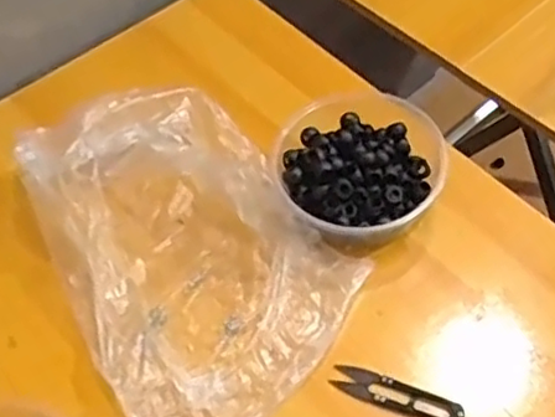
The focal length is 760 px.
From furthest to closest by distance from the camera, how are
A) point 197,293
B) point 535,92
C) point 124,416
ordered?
point 535,92, point 197,293, point 124,416

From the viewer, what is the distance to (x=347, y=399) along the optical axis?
0.559m

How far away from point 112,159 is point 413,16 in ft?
1.825

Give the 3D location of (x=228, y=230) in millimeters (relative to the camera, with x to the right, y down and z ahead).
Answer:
(-40, 19, 666)

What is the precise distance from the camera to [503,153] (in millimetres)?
1267

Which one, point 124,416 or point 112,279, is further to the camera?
point 112,279

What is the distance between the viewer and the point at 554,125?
69.1cm

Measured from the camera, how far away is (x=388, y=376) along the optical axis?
56.8 centimetres

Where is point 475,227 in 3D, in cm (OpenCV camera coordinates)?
(17.0, 1.6, 63.4)

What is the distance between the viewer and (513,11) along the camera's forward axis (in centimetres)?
99.7

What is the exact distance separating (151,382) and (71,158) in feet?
0.614

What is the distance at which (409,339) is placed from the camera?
0.590 m

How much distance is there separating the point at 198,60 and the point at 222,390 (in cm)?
34.7

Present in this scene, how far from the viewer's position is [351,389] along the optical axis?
0.566m

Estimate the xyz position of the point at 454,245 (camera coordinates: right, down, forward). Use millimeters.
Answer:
(149, 31, 625)

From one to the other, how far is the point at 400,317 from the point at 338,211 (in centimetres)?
9.9

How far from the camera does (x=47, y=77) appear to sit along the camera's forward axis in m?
0.783

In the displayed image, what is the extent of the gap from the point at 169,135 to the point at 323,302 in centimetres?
20.2

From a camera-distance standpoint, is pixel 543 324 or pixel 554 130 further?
pixel 554 130

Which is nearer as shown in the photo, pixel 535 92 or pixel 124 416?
pixel 124 416

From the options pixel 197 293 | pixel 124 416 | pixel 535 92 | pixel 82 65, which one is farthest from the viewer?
pixel 82 65

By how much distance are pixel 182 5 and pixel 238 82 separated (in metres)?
0.137

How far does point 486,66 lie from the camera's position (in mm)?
723
